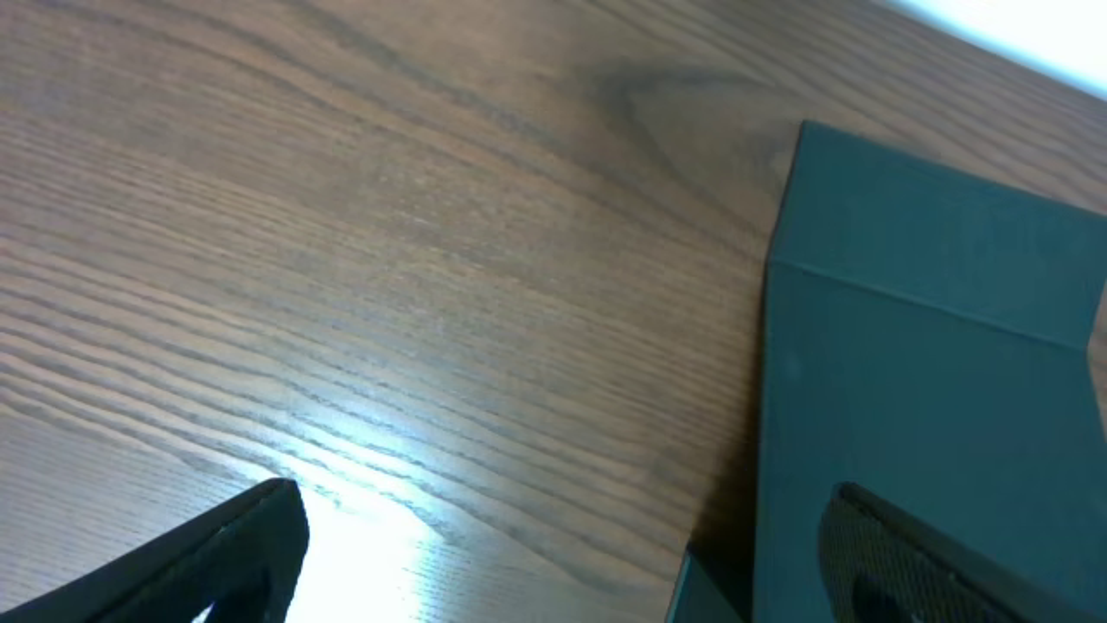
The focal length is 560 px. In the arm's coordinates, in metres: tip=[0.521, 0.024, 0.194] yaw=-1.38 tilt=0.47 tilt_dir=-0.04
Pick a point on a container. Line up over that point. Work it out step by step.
Container: at (934, 329)
Going straight down, the gripper lands at: (511, 375)
Error right in the picture ≈ 0.233 m
Error up in the picture ≈ 0.027 m
Picture right, in the arm's axes = (cos(yaw), sin(yaw)) = (cos(-1.38), sin(-1.38)) = (0.190, -0.982)
Picture up, in the arm's axes = (-sin(yaw), cos(yaw)) = (0.982, 0.190)
Move = error right × picture right + error up × picture up = 0.233 × (0.190, -0.982) + 0.027 × (0.982, 0.190) = (0.071, -0.224) m
Goal = tip + move = (0.521, 0.024) + (0.071, -0.224) = (0.592, -0.200) m
Length of the move = √(0.071² + (-0.224)²) = 0.235 m
Lined up before moving (within 0.02 m)? 0.235 ≥ 0.02, so no
